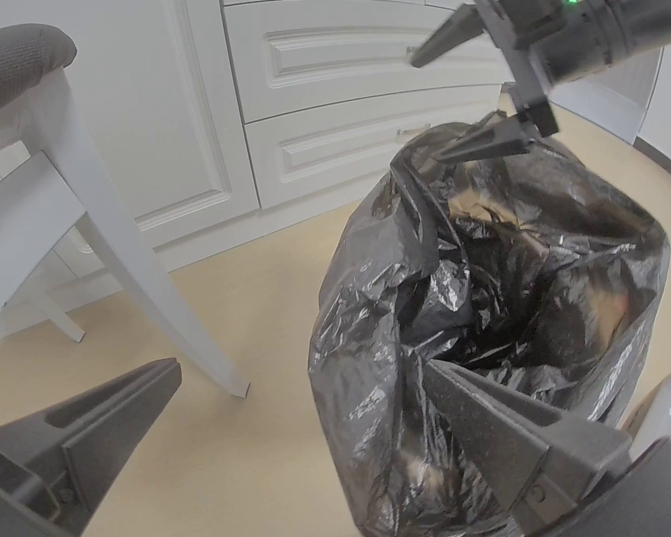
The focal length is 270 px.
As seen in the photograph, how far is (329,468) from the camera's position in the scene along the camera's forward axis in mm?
311

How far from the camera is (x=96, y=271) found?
0.400m

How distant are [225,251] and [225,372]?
325 mm

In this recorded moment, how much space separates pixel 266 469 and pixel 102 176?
0.379m

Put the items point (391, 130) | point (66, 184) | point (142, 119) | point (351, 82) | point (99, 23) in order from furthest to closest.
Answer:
point (391, 130), point (351, 82), point (142, 119), point (99, 23), point (66, 184)

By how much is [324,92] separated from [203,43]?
8.72 inches

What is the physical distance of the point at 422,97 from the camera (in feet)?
1.719

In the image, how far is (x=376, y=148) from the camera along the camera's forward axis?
56.7 cm

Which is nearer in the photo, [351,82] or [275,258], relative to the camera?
[351,82]

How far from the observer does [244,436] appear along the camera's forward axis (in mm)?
329

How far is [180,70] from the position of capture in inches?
10.36

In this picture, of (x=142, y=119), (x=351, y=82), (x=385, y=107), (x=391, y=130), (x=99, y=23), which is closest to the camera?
(x=99, y=23)

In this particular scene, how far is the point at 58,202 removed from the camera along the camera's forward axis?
0.080 m

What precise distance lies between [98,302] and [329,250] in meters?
0.525

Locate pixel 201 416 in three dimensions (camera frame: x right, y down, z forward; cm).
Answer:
(-19.0, 22.6, 34.1)

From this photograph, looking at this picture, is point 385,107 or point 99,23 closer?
point 99,23

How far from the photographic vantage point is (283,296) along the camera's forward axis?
0.484m

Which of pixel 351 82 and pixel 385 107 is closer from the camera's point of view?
pixel 351 82

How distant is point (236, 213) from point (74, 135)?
1.376 ft

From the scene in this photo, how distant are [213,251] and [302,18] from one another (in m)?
0.472

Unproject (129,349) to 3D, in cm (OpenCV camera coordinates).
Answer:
(-36.9, 16.0, 39.2)

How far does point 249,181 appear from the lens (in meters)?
0.455

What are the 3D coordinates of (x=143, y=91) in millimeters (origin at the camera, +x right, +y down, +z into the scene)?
(-259, -239, 255)
